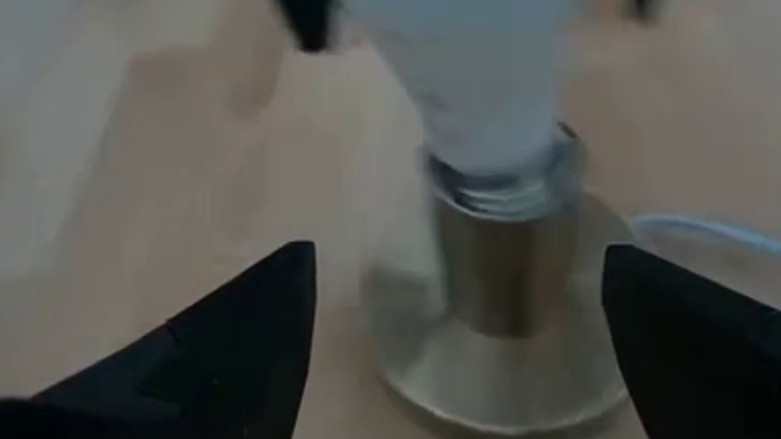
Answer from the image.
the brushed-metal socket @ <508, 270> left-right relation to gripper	right
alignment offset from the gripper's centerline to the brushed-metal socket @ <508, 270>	right: 2.0 centimetres; down: 3.9 centimetres
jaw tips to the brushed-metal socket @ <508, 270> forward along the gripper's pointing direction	6.5 centimetres
